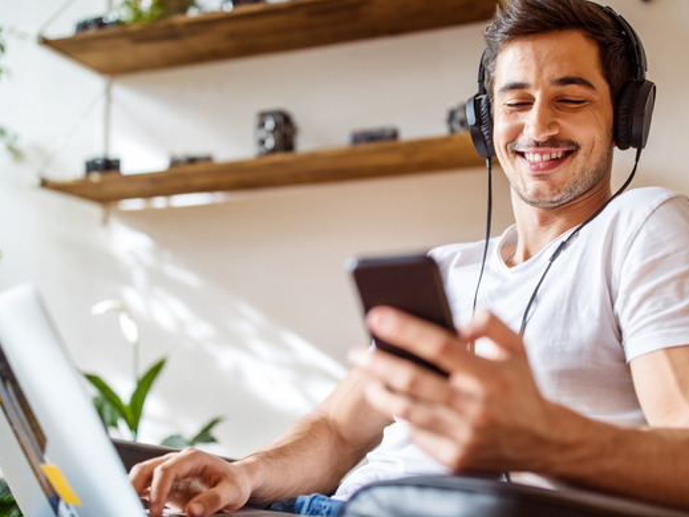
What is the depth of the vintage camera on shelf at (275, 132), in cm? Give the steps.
Opposite edges: (275, 109), (275, 153)
Physical span ≈ 13.2 cm
Span in the image = 153 − 109 = 44 px
Focal length ≈ 810 px
Depth = focal length × physical span / span in the image = 810 × 13.2 / 44 = 243.0 cm
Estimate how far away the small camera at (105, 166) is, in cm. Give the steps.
Opposite edges: (84, 166), (120, 163)
Physical span ≈ 11.1 cm
Span in the image = √((120 − 84)² + (166 − 163)²) = 36 px
Depth = focal length × physical span / span in the image = 810 × 11.1 / 36 = 249.8 cm
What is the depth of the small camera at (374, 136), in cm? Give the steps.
Opposite edges: (349, 137), (399, 132)
Physical span ≈ 13.7 cm
Span in the image = √((399 − 349)² + (137 − 132)²) = 50 px
Depth = focal length × physical span / span in the image = 810 × 13.7 / 50 = 221.9 cm
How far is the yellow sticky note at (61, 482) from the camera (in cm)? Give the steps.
Opposite edges: (46, 463), (74, 505)
Physical span ≈ 4.9 cm
Span in the image = √((74 − 46)² + (505 − 463)²) = 50 px
Depth = focal length × physical span / span in the image = 810 × 4.9 / 50 = 79.4 cm
